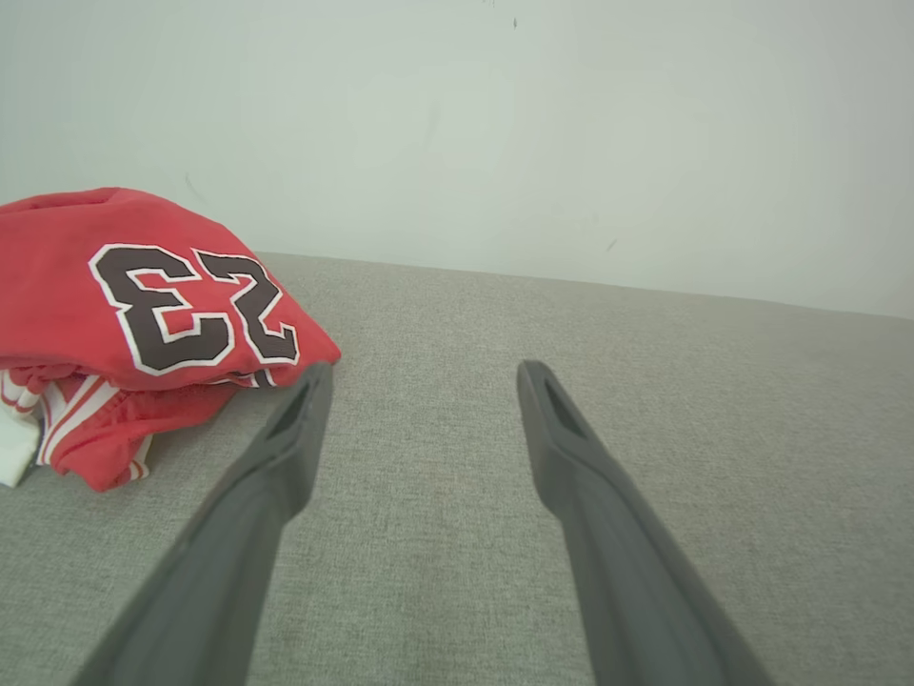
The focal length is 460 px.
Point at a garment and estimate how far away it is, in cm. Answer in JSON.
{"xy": [103, 298], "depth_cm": 19.9}
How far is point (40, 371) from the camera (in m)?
0.201
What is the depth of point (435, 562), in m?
0.204
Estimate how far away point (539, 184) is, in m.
0.605
